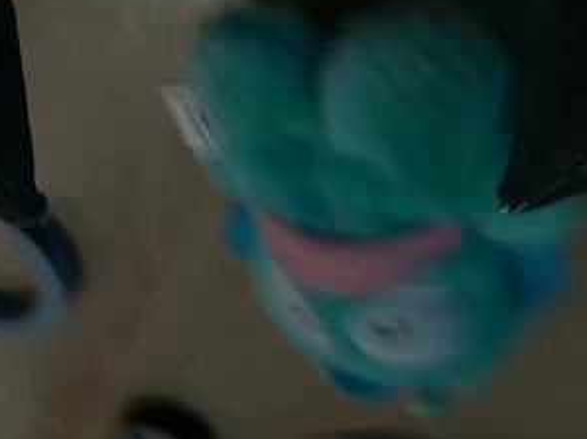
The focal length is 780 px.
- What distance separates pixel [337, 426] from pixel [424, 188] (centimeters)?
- about 16.9 centimeters
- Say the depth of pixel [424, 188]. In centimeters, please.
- about 14.1 centimeters
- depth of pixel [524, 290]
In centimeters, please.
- about 16.6 centimeters
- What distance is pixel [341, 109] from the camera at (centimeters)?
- about 13.8 centimeters
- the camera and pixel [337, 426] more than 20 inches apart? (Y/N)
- N
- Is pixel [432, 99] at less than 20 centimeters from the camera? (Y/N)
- Y
